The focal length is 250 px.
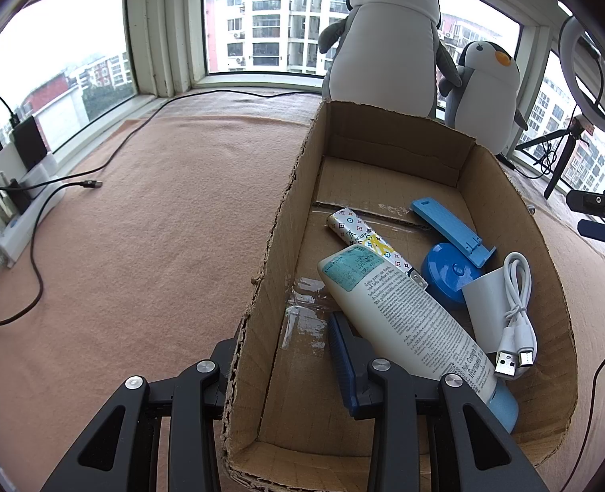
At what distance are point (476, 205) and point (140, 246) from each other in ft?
0.968

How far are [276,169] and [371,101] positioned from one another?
0.620ft

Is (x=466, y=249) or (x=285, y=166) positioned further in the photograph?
(x=285, y=166)

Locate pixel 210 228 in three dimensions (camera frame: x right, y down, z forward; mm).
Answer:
(-68, -14, 173)

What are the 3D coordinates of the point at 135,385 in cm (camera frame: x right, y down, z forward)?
(-5.4, 4.5, 5.6)

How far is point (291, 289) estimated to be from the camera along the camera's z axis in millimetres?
139

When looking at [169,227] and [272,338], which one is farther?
[169,227]

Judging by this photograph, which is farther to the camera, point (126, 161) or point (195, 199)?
point (126, 161)

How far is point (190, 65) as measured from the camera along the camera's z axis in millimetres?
378

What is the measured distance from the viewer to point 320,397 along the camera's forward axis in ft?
0.339

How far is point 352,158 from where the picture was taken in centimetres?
23.4

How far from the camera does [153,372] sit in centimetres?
10.5

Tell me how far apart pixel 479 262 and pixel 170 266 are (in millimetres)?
219

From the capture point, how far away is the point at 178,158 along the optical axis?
233mm

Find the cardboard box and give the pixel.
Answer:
[274, 246]

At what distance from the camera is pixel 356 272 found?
119 millimetres

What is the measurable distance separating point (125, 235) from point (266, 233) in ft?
0.391

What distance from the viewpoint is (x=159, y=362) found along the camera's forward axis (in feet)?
0.359
